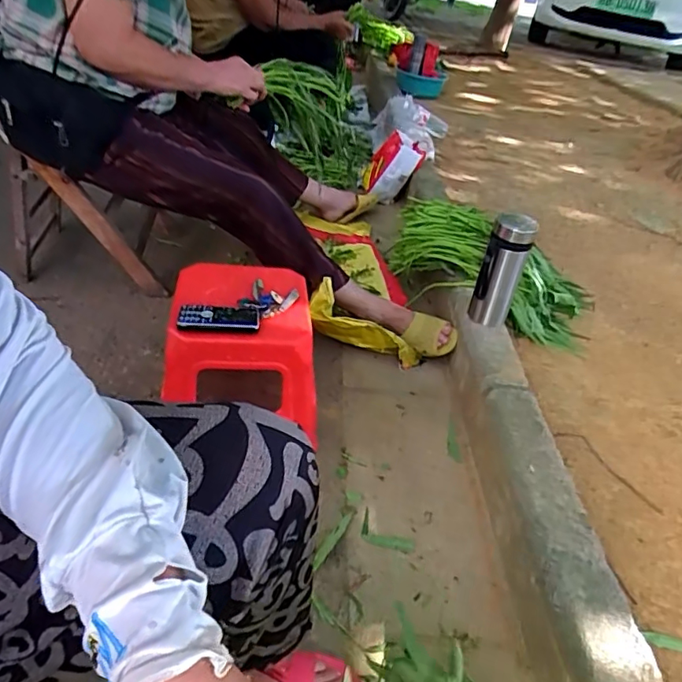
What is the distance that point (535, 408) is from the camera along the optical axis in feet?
2.988

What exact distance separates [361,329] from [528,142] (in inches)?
62.01

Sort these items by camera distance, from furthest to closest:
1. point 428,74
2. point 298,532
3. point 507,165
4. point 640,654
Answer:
point 428,74 → point 507,165 → point 640,654 → point 298,532

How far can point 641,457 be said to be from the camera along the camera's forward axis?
947mm

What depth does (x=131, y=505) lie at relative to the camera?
29.5 cm

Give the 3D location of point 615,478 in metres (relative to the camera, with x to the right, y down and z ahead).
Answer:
(0.471, 0.236, 0.890)

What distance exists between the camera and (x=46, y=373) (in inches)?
13.06

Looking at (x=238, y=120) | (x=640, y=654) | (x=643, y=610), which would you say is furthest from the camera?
(x=238, y=120)

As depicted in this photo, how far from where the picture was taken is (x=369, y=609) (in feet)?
2.432

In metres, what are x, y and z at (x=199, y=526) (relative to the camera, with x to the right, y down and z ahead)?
(-0.094, 0.123, 0.344)

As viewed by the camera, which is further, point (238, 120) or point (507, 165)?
point (507, 165)

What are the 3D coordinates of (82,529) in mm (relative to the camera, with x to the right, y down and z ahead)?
(-140, 102, 280)

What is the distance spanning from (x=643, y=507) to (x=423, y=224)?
0.715 meters

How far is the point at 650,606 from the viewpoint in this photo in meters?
0.722

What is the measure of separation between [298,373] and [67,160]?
1.958 ft

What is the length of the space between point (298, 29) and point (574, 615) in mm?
1793

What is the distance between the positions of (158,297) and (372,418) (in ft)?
1.917

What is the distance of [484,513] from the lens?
2.854ft

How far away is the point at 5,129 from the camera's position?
3.109ft

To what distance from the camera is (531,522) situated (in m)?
0.740

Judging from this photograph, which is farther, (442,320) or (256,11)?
(256,11)

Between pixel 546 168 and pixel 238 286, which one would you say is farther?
pixel 546 168

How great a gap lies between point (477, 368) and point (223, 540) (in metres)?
0.743
